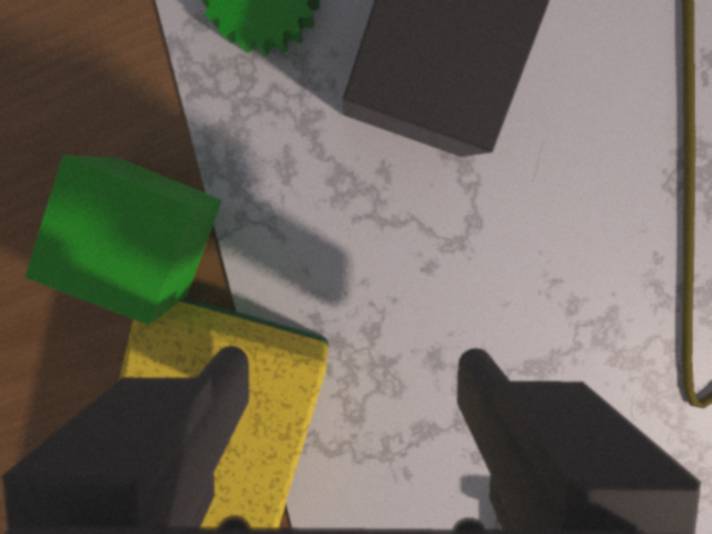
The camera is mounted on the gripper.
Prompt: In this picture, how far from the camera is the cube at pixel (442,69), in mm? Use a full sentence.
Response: Along the camera's viewing axis, the cube at pixel (442,69) is 147mm out.

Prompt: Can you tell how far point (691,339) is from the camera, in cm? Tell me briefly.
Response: Point (691,339) sits 20.6cm from the camera.

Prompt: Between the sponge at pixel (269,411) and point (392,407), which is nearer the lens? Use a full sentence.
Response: When point (392,407) and the sponge at pixel (269,411) are compared by distance to the camera, the closer is the sponge at pixel (269,411).

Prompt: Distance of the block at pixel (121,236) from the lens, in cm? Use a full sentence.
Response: Looking through the camera, the block at pixel (121,236) is about 16.0cm away.

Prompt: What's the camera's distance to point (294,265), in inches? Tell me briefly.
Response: Point (294,265) lies at roughly 8.0in from the camera.

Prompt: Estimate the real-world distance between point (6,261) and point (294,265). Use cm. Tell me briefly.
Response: Straight-line distance, point (6,261) to point (294,265): 11.0cm.

